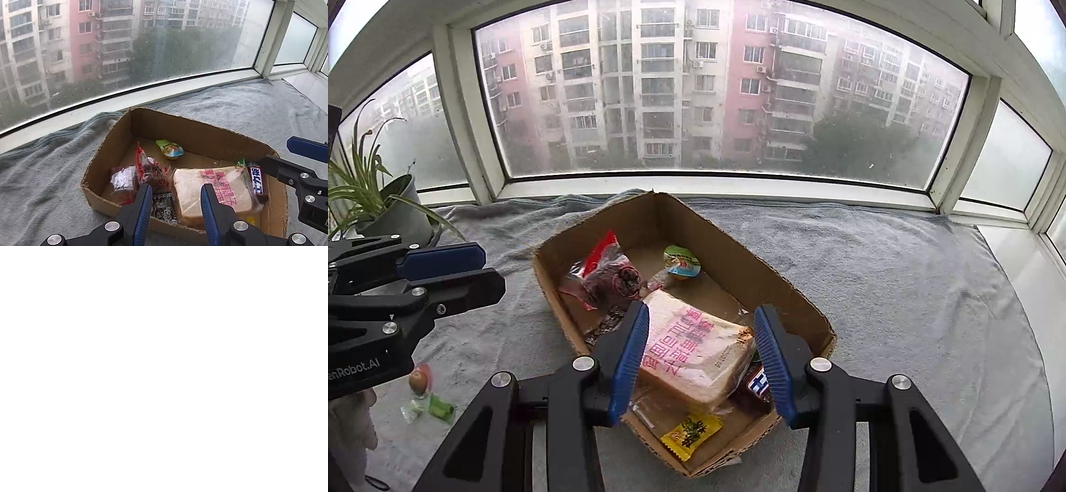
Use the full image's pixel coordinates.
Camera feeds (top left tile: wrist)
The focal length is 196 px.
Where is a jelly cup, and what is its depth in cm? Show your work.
Position in the image: (170, 148)
Edges: (156, 143), (181, 155)
Span in pixels = √((181 - 156)² + (155 - 143)²) = 28 px
True span ≈ 4.4 cm
Distance from the camera = focal length × true span / span in pixels = 196 × 4.4 / 28 = 30.8 cm
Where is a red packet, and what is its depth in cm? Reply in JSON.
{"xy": [148, 169], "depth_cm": 23.5}
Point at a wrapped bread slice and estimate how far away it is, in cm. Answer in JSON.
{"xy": [224, 185], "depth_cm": 24.9}
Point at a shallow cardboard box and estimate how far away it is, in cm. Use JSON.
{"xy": [196, 131], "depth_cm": 31.7}
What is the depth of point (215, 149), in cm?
32.8
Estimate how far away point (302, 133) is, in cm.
45.2
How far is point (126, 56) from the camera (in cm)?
35.5
